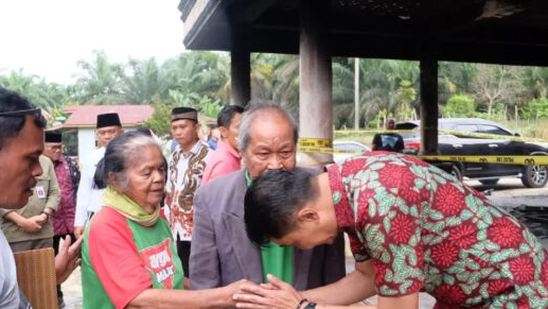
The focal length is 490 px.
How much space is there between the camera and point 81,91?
52.1 metres

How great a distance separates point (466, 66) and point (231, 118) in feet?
115

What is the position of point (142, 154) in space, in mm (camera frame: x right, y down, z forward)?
(-529, 0, 1957)

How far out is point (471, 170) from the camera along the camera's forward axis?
475 inches

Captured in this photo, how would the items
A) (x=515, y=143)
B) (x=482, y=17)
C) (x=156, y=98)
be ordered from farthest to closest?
1. (x=156, y=98)
2. (x=515, y=143)
3. (x=482, y=17)

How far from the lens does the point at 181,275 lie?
2.05m

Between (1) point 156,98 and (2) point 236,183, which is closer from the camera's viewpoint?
(2) point 236,183

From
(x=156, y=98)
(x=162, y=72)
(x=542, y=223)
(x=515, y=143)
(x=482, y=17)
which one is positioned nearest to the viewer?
(x=542, y=223)

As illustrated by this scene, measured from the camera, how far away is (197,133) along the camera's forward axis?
14.7 feet

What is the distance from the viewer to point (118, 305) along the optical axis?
5.44 ft

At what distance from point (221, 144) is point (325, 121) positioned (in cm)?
326

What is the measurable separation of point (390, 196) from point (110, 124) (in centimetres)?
406

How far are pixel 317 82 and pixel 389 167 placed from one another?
5.39 m

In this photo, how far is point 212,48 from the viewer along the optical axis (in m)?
10.9

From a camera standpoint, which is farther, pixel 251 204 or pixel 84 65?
pixel 84 65

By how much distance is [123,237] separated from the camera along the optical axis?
177 centimetres

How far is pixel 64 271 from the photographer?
1988 mm

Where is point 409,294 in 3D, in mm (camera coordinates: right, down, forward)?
(390, 402, 1389)

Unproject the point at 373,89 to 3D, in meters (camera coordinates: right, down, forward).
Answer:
(7.24, -4.69, 35.50)

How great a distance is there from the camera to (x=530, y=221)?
295 inches

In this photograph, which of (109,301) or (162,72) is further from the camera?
(162,72)

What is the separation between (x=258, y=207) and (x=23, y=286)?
734 mm

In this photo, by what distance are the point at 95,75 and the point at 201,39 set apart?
147 feet
